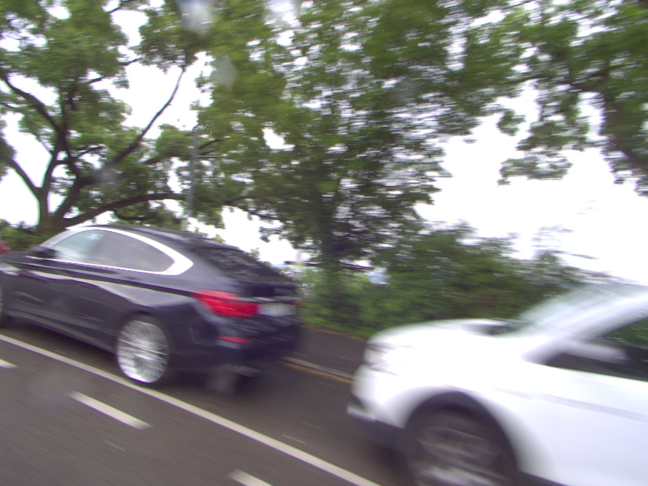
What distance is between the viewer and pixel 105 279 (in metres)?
4.17

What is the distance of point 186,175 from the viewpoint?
13.8 m

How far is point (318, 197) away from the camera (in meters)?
8.76

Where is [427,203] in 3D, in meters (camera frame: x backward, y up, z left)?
(-9.62, 0.90, -2.43)

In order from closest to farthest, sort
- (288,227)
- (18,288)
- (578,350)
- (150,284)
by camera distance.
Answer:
(578,350), (150,284), (18,288), (288,227)

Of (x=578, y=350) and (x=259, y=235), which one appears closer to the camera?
(x=578, y=350)

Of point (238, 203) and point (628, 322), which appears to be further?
point (238, 203)

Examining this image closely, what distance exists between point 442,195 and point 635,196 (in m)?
7.45

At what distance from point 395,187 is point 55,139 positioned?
43.2 ft

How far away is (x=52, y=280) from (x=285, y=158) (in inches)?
165

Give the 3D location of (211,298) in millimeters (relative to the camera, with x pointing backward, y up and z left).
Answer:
(-3742, -511, 1076)

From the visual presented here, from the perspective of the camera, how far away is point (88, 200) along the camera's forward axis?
15114mm

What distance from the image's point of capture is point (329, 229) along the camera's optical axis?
8.30 m

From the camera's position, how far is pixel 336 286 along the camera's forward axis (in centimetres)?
814

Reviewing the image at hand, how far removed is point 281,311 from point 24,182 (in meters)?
14.9

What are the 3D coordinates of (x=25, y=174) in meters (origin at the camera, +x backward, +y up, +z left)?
(-14.36, 2.46, 11.15)

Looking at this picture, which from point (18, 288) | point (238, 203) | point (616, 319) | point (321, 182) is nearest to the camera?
point (616, 319)

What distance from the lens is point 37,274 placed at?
4.67 meters

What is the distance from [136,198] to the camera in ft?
52.0

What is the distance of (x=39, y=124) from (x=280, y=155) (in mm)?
14943

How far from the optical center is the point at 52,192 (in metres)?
17.4

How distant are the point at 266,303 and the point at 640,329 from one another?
2926 mm
